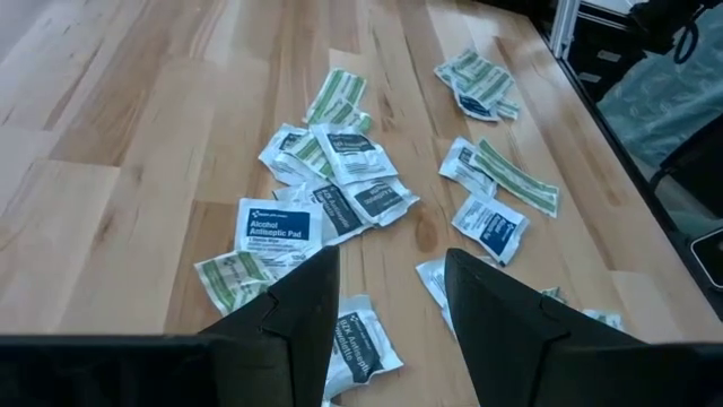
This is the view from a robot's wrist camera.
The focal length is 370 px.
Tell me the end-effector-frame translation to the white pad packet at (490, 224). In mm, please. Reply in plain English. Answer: Measured from the fingertips in gripper coordinates, the white pad packet at (490, 224) lies 86 mm to the right, 52 mm down and 160 mm forward.
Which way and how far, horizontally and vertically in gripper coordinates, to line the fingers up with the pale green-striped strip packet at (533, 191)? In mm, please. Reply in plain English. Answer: To line the gripper up with the pale green-striped strip packet at (533, 191) in its own frame, it should move 137 mm to the right and 41 mm down.
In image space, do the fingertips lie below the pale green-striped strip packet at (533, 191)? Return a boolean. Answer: True.
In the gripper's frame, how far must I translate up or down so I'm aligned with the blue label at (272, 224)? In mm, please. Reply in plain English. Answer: The up/down offset of the blue label at (272, 224) from the tool axis, in the gripper's own frame, is 32 mm down.
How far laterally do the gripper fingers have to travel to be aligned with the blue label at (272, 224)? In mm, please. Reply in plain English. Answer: Relative to the jaws, the side-to-side position of the blue label at (272, 224) is 66 mm to the left.
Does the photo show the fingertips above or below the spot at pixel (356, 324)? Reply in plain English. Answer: In the photo, the fingertips are above the spot at pixel (356, 324).
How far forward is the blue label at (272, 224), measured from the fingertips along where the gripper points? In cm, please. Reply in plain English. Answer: The forward offset of the blue label at (272, 224) from the gripper's fingertips along the tool axis is 11.1 cm.
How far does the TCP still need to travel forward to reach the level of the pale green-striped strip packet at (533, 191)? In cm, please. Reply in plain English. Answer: In the gripper's forward direction, the gap from the tips to the pale green-striped strip packet at (533, 191) measures 20.6 cm.
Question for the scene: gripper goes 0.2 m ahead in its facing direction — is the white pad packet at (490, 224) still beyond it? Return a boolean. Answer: false
